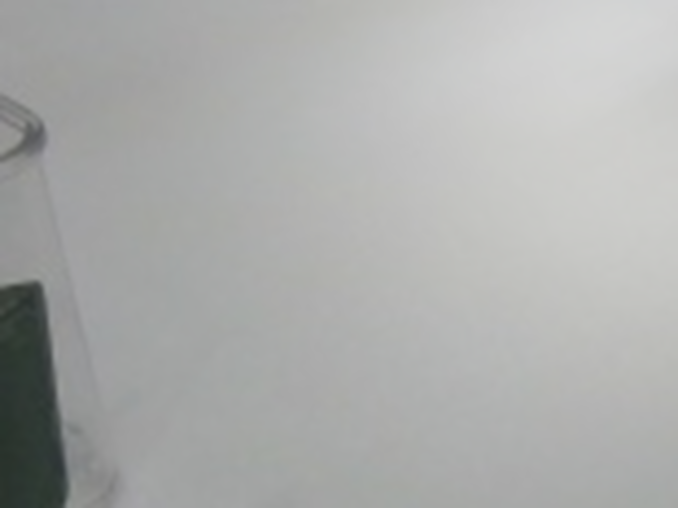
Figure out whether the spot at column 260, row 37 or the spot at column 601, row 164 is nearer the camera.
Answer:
spot at column 601, row 164
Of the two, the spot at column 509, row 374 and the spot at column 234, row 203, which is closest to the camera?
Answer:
spot at column 509, row 374
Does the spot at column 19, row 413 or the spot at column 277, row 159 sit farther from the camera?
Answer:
spot at column 277, row 159
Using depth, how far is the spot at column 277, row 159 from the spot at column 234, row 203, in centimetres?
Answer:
2.9
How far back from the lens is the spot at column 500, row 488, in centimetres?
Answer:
18.9
